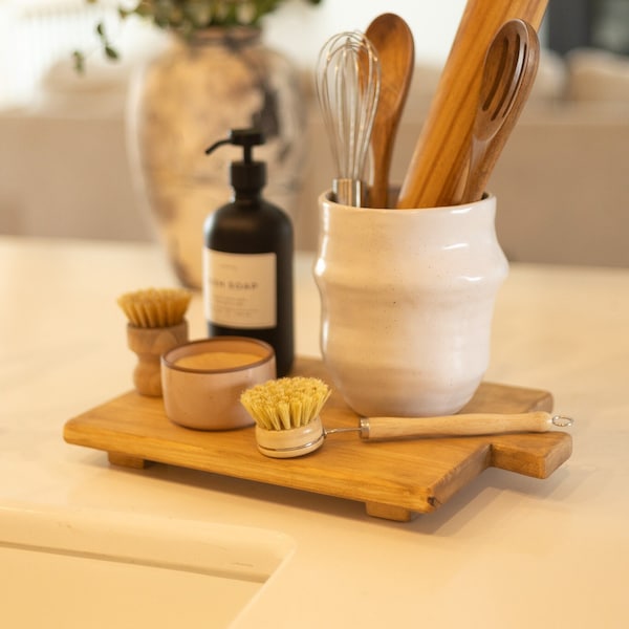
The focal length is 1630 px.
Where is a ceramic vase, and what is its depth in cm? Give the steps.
Position in the image: (204, 117)
Opposite edges: (175, 270), (248, 29)
Size in the image = √((248 − 175)² + (270 − 29)²) = 252 px
True size ≈ 28.8 cm
Depth = focal length × true size ÷ size in the image = 1630 × 28.8 ÷ 252 = 186.3 cm
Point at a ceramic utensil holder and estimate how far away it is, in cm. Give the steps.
Position in the image: (407, 304)
Opposite edges: (400, 415), (413, 210)
Size in the image = √((413 − 400)² + (415 − 210)²) = 205 px
True size ≈ 15.9 cm
Depth = focal length × true size ÷ size in the image = 1630 × 15.9 ÷ 205 = 126.4 cm
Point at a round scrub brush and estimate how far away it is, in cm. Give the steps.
Position in the image: (306, 428)
Opposite edges: (246, 409), (570, 425)
Size in the image = √((570 − 246)² + (425 − 409)²) = 324 px
True size ≈ 24.4 cm
Depth = focal length × true size ÷ size in the image = 1630 × 24.4 ÷ 324 = 122.8 cm
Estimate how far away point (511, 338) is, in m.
1.651
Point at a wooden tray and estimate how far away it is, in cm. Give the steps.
Position in the image: (341, 455)
Opposite edges: (64, 434), (567, 455)
Size in the image = √((567 − 64)² + (455 − 434)²) = 503 px
True size ≈ 38.1 cm
Depth = focal length × true size ÷ size in the image = 1630 × 38.1 ÷ 503 = 123.5 cm
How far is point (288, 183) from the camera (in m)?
1.917
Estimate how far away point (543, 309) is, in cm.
176.4
